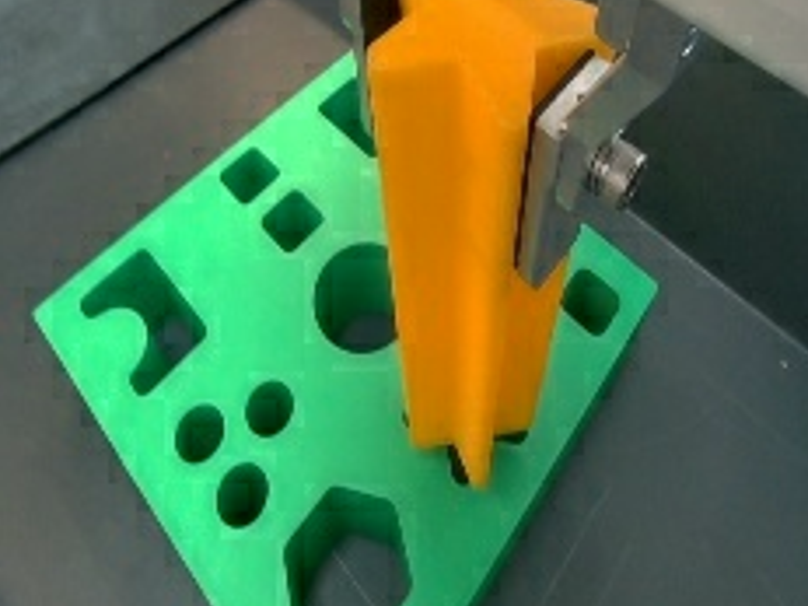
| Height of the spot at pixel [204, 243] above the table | 5.0 cm. |
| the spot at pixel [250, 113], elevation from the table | 0.0 cm. |
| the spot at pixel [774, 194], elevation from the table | 6.5 cm. |
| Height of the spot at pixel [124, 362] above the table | 5.0 cm. |
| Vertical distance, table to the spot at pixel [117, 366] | 5.0 cm. |
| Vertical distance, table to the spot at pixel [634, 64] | 22.1 cm. |
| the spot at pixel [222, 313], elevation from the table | 5.0 cm. |
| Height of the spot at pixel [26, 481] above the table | 0.0 cm. |
